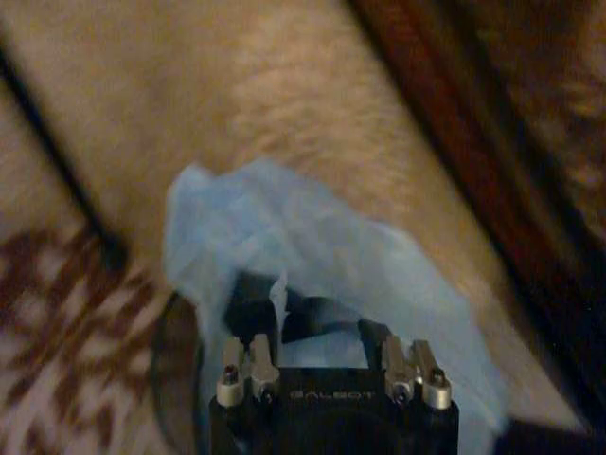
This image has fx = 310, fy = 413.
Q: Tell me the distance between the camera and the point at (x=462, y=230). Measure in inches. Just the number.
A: 31.4
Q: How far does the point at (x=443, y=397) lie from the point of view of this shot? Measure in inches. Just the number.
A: 4.9
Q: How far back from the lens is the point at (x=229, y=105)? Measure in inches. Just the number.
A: 20.9
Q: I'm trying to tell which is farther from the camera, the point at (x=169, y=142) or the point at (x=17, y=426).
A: point at (x=169, y=142)
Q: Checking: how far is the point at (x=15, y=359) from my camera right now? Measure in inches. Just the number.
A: 13.4
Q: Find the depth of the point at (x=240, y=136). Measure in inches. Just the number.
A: 20.9
